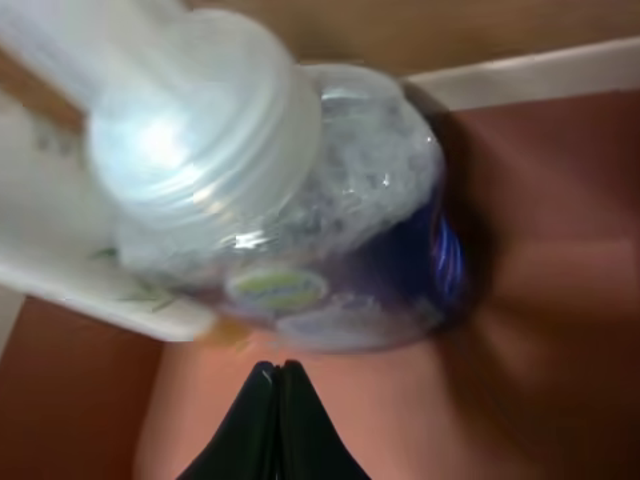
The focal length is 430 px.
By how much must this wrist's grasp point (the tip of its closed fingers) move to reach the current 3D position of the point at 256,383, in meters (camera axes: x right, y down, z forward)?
(-0.002, -0.007, -0.012)

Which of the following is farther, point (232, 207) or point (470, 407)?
point (470, 407)

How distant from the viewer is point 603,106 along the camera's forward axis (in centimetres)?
11.8

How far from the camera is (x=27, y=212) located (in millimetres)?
93

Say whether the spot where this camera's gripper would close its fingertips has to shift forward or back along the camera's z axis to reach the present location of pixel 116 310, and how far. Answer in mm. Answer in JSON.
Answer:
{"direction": "forward", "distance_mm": 36}

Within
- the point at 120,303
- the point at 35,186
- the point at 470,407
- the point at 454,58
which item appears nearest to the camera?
the point at 35,186

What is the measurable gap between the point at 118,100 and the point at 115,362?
5.62 inches

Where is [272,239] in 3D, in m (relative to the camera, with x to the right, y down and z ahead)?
(-0.010, 0.000, 0.091)

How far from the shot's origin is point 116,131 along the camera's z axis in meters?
0.07

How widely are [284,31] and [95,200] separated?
19.9cm

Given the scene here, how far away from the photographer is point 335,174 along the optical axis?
92mm

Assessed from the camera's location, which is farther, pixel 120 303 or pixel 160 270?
pixel 120 303

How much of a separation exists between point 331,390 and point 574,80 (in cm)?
12.6

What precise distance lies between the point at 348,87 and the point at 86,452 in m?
0.17

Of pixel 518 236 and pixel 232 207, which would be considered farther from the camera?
pixel 518 236

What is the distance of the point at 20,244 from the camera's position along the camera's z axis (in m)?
0.10

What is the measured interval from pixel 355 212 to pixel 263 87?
3.3cm

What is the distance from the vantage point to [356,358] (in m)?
0.17

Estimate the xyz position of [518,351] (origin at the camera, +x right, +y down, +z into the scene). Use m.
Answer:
(0.065, 0.037, 0.151)

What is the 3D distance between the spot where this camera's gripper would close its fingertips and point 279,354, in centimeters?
9.0

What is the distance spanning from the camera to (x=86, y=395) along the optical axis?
0.17m

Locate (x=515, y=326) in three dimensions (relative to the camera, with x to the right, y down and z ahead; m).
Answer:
(0.066, 0.029, 0.154)

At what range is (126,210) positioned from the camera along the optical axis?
8.4 centimetres

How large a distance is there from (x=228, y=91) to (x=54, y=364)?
0.453 ft

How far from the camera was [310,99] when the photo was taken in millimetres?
86

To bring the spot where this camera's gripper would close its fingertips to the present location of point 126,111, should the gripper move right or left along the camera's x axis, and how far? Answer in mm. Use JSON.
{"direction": "left", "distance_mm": 23}

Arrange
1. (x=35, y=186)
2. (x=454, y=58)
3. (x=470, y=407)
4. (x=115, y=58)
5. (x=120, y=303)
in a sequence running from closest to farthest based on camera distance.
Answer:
(x=115, y=58) → (x=35, y=186) → (x=120, y=303) → (x=470, y=407) → (x=454, y=58)
